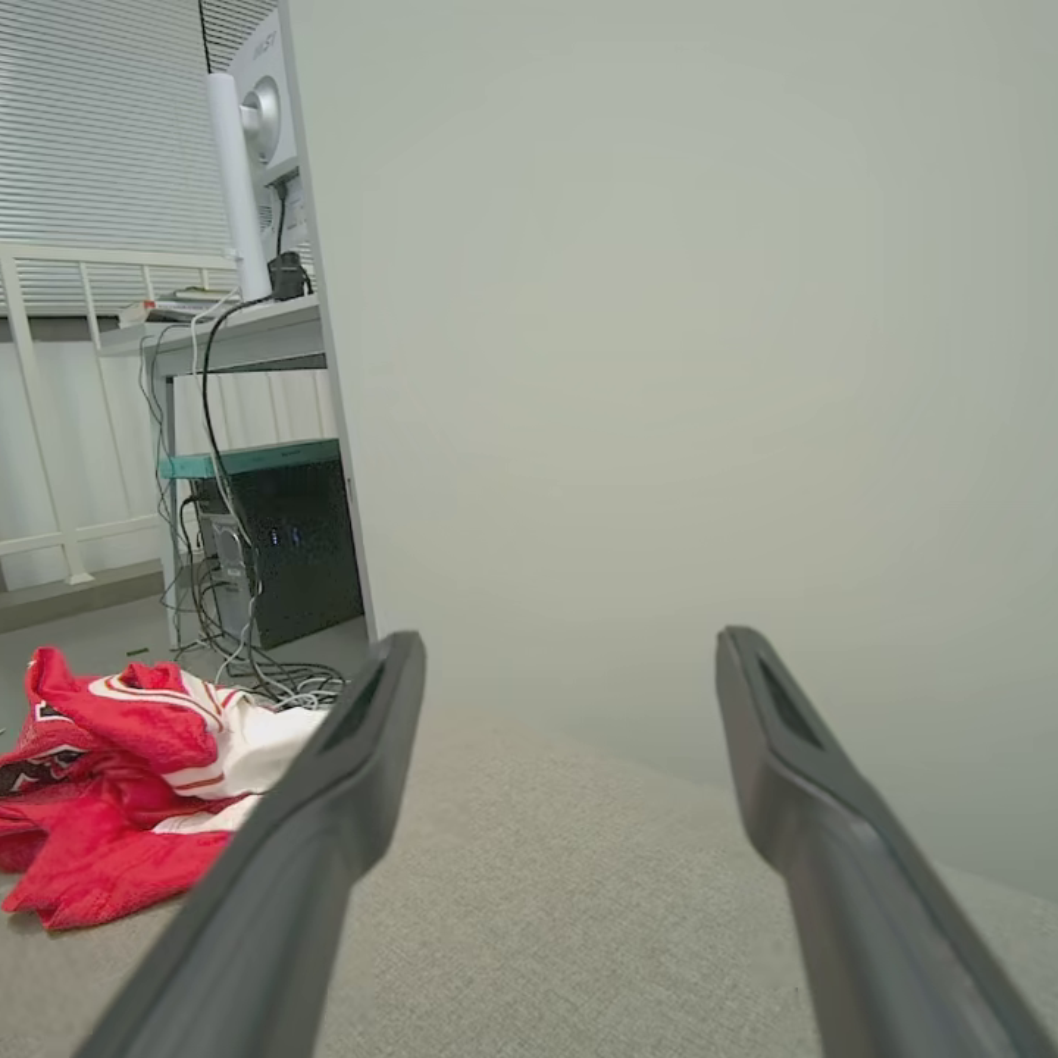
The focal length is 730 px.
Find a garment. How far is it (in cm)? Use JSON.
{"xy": [115, 798], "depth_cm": 41.1}
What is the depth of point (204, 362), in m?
1.249
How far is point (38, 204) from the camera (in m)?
2.063
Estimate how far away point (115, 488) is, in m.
2.313
